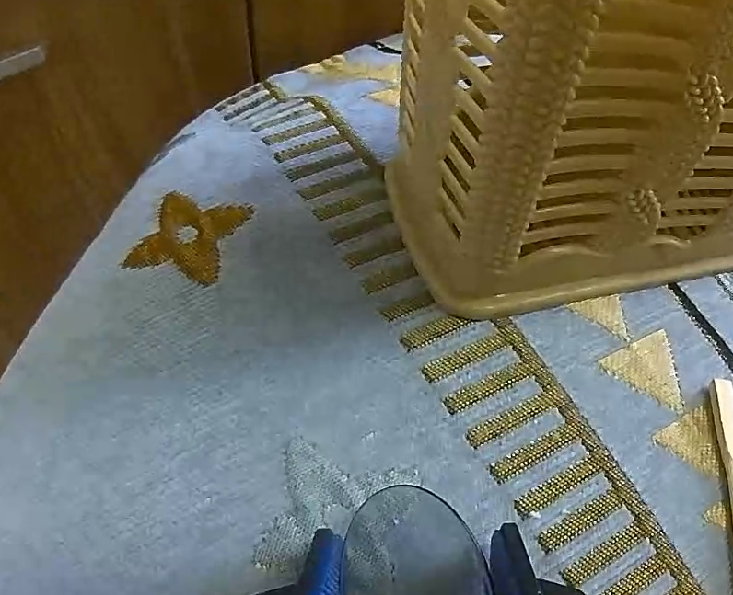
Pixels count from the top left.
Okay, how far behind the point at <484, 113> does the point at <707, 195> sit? Estimated 2.9 cm.
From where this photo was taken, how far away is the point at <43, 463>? Looks like 13.5 cm.
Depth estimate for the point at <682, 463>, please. The depth is 13.4 cm.
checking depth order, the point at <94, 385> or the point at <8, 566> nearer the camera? The point at <8, 566> is closer.
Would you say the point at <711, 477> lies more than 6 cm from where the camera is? yep
